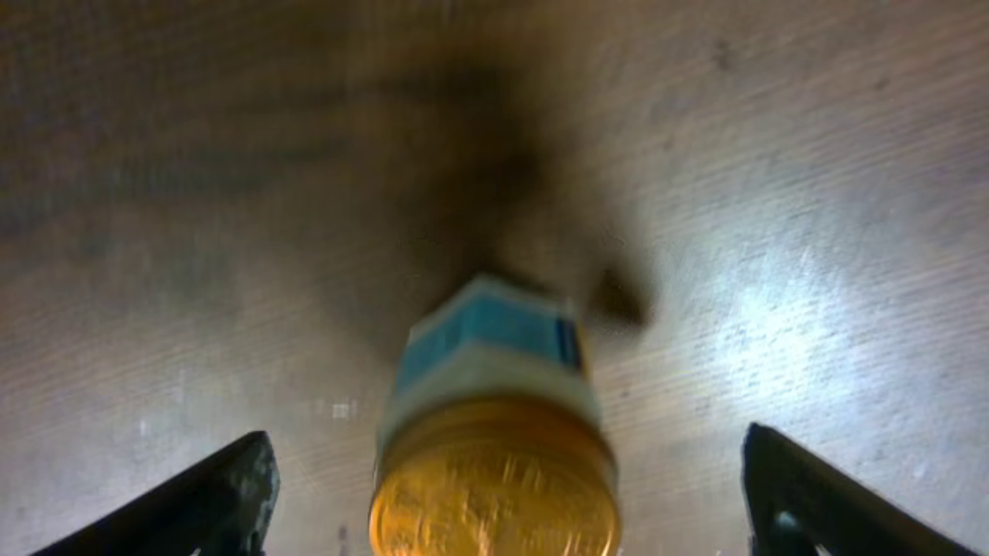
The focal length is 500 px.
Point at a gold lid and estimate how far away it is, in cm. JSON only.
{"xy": [496, 470], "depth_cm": 6.9}
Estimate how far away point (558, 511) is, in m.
0.071
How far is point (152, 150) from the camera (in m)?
0.107
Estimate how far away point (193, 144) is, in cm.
10.6
